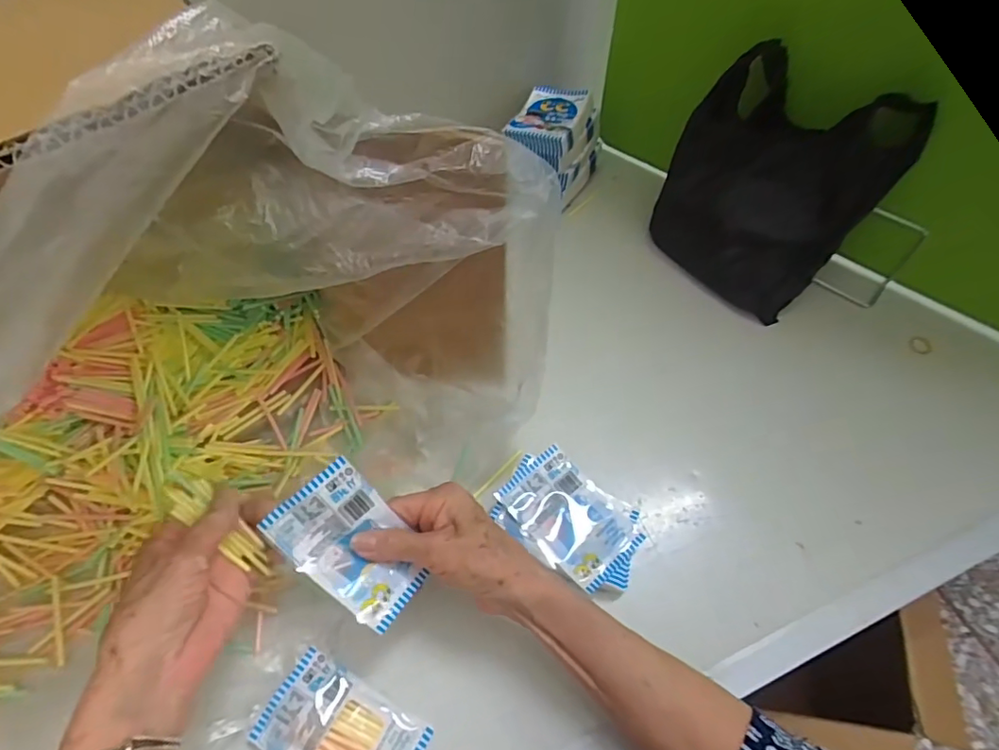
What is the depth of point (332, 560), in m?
0.340
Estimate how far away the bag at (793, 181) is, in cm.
52.4
